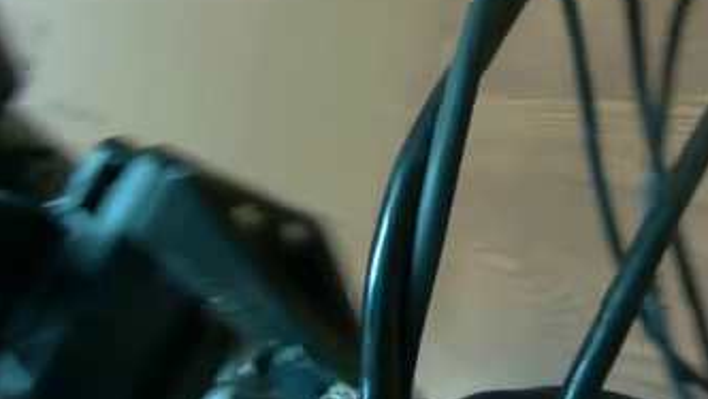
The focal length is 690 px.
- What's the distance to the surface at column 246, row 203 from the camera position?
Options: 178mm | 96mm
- 178mm
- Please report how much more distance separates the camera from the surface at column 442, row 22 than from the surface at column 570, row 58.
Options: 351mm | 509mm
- 351mm
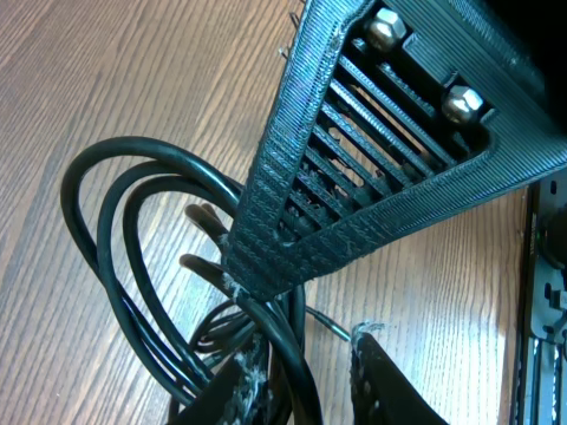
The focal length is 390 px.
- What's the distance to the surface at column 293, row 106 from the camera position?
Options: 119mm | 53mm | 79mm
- 79mm
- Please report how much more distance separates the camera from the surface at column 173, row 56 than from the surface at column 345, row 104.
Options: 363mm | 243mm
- 363mm
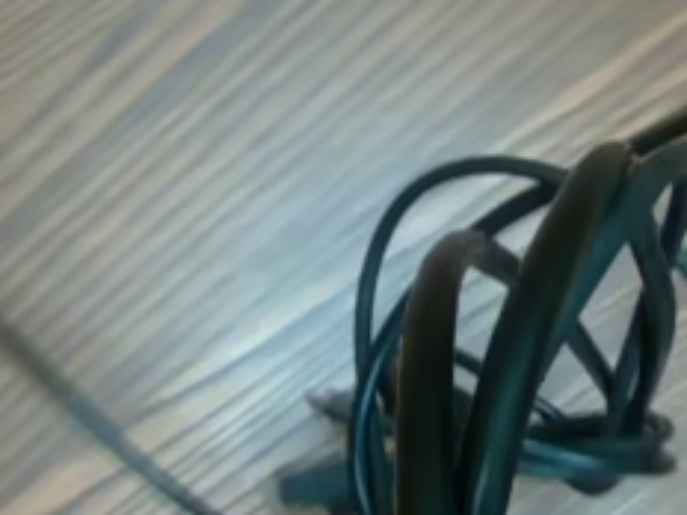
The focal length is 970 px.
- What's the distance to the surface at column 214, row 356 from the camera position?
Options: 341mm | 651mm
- 341mm
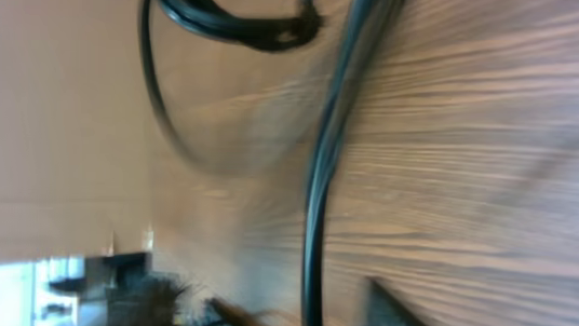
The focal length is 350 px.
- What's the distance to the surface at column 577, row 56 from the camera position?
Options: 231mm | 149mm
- 231mm
